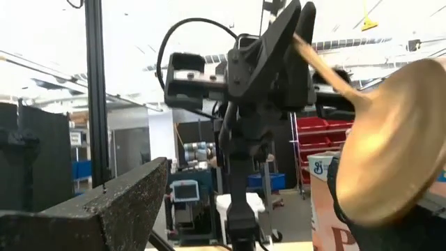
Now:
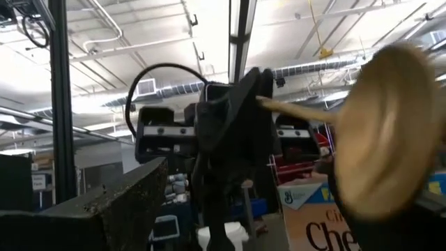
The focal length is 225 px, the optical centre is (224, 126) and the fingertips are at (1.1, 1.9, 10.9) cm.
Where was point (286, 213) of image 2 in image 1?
[314, 183]
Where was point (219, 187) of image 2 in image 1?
[246, 145]
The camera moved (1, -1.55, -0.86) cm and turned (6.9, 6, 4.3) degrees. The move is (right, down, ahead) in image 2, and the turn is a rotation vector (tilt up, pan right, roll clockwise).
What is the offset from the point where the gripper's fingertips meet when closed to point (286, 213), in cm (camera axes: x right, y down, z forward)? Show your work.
Match in image 1: (314, 183)
Lens distortion: small
With the camera's turn undone = (314, 183) rotated by (-6.9, -6, -4.3) degrees = (295, 204)
Disparity in x = 295 - 286 = 9 px, too small to triangulate
Depth by eye: about 31.7 cm
Right of the camera = (x - centre x) * depth / focal length = (286 - 224) * 31.7 / 225 = 8.7 cm
Down from the camera = (y - centre y) * depth / focal length = (213 - 126) * 31.7 / 225 = 12.3 cm
Offset = (right, down, depth) - fingertips = (8.7, 12.3, 31.7) - (1.1, 1.9, 10.9) = (7.6, 10.4, 20.8) cm
If I closed now, would that point be between the fingertips? no
